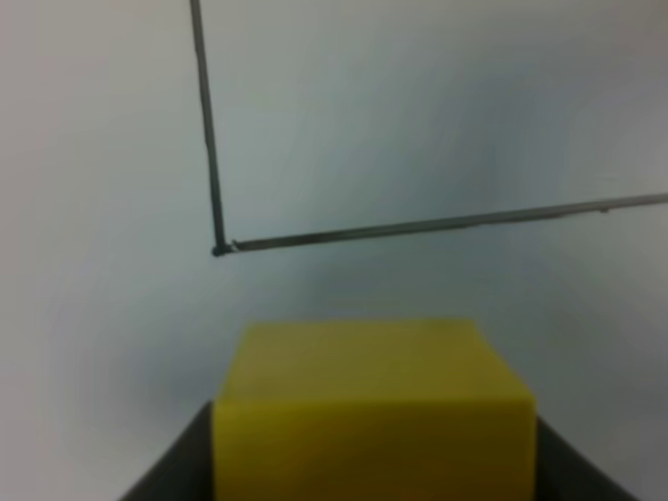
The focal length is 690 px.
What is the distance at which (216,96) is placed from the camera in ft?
0.59

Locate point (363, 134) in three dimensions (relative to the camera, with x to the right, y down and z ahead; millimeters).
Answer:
(8, -29, 176)

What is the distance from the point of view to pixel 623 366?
167 mm

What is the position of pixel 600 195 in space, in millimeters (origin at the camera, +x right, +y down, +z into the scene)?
(64, -13, 169)

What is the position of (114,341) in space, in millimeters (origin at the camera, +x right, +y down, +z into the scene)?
(-57, 24, 181)

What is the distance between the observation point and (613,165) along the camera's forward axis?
0.17 m

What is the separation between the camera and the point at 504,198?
0.563 ft

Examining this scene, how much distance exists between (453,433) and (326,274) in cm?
8.8

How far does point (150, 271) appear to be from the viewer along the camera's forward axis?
181mm

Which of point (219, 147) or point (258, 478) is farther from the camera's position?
point (219, 147)

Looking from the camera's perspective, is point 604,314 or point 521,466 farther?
point 604,314

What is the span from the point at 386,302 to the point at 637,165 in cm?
6.9

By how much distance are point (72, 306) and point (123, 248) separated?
0.067 ft

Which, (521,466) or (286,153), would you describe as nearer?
(521,466)

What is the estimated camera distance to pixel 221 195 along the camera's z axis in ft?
0.59

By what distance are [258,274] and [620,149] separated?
0.308ft

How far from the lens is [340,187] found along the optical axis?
0.579 feet

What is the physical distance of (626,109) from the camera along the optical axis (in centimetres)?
17.0

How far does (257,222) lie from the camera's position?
0.18 m

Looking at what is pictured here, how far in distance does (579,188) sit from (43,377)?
0.14 metres

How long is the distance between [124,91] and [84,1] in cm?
2.7
